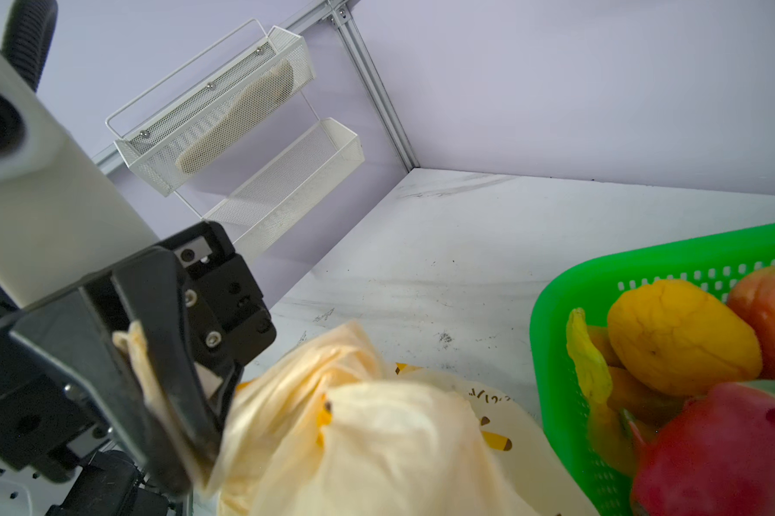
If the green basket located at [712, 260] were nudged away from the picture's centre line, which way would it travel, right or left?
right
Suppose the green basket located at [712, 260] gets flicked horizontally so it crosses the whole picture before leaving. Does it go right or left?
left
